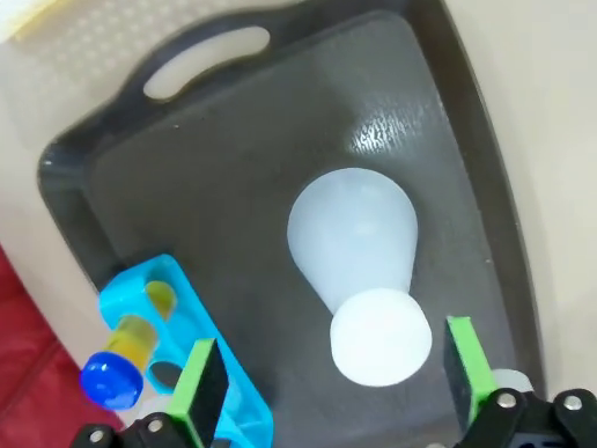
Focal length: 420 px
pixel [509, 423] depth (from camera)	8 centimetres
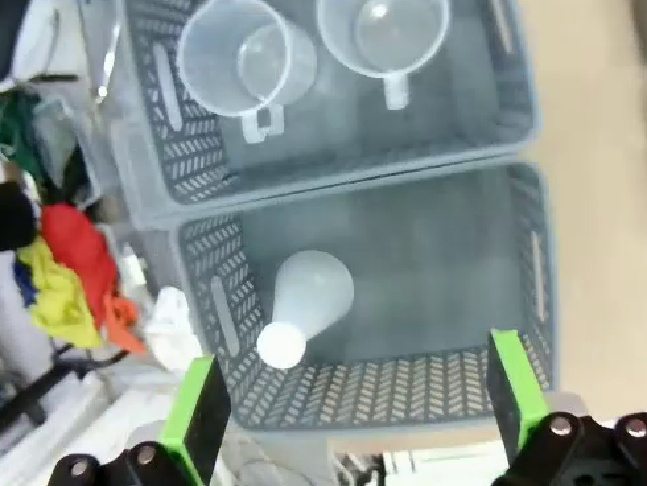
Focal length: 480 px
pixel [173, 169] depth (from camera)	40 centimetres
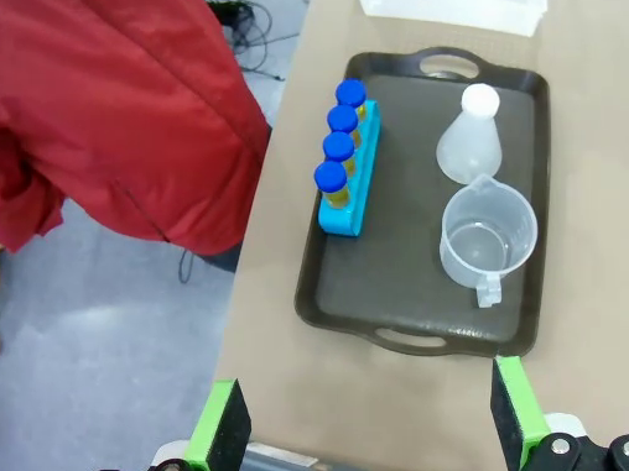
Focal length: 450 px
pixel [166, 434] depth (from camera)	150 centimetres
